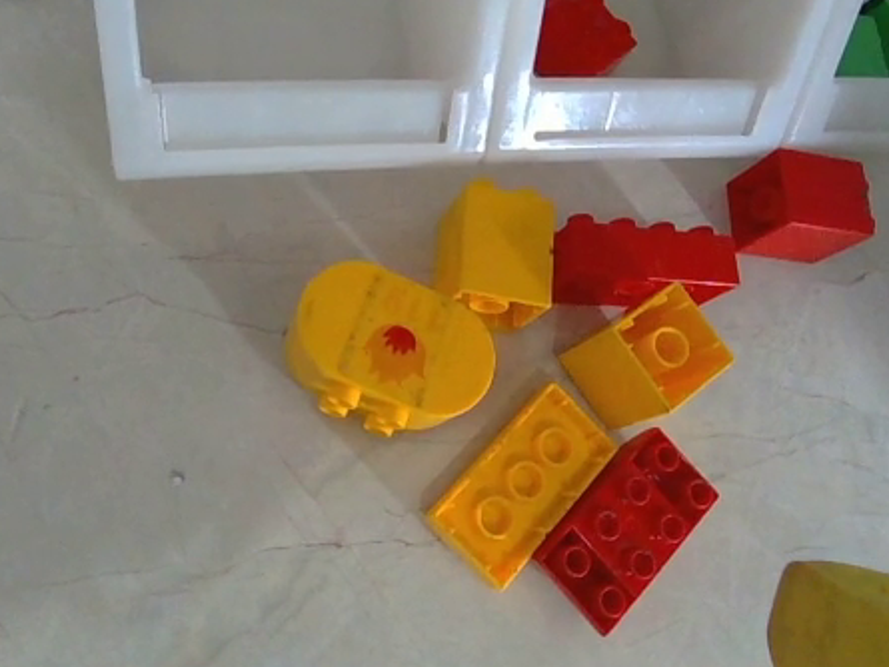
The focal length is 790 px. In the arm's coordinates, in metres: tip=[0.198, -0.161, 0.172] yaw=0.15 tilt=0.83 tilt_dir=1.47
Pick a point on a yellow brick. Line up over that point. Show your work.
Yellow brick: at (526, 480)
Where the gripper would land: (236, 600)
Gap right in the image ≈ 0.092 m
Gap up in the image ≈ 0.037 m
Image right, in the arm's axes = (cos(yaw), sin(yaw)) = (cos(0.15), sin(0.15)) = (0.989, 0.149)
Image up, in the arm's axes = (-sin(yaw), cos(yaw)) = (-0.149, 0.989)
Move = gap right × image right + gap up × image up = 0.092 × (0.989, 0.149) + 0.037 × (-0.149, 0.989) = (0.085, 0.050) m
New position = tip + move = (0.198, -0.161) + (0.085, 0.050) = (0.283, -0.111) m
Length of the move = √(0.085² + 0.050²) = 0.099 m
Already lined up (within 0.02 m)? 0.099 ≥ 0.02, so no
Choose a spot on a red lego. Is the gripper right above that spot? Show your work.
Red lego: at (802, 204)
Where the gripper would land: (236, 600)
Gap right in the image ≈ 0.200 m
Gap up in the image ≈ 0.138 m
Image right, in the arm's axes = (cos(yaw), sin(yaw)) = (cos(0.15), sin(0.15)) = (0.989, 0.149)
Image up, in the arm's axes = (-sin(yaw), cos(yaw)) = (-0.149, 0.989)
Move = gap right × image right + gap up × image up = 0.200 × (0.989, 0.149) + 0.138 × (-0.149, 0.989) = (0.177, 0.166) m
New position = tip + move = (0.198, -0.161) + (0.177, 0.166) = (0.375, 0.005) m
Length of the move = √(0.177² + 0.166²) = 0.243 m
Lined up (within 0.02 m)? 0.243 ≥ 0.02, so no
